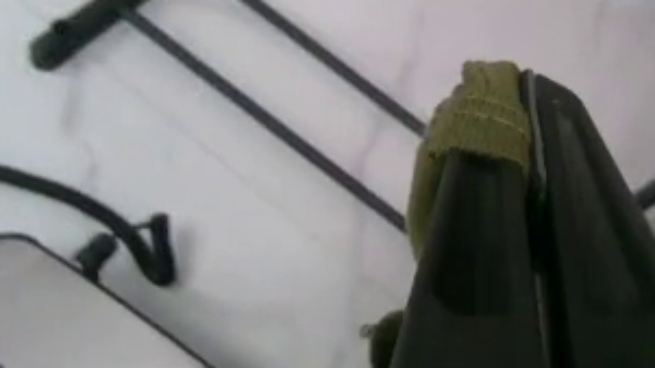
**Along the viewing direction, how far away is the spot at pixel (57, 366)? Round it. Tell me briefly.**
Estimated at 0.66 metres.

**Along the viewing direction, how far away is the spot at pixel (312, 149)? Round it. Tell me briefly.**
Estimated at 1.05 metres.

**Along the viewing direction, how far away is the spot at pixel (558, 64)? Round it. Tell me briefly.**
Estimated at 1.19 metres.

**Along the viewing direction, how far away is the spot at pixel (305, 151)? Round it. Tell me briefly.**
Estimated at 1.05 metres.

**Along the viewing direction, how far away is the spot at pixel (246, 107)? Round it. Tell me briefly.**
Estimated at 1.06 metres.

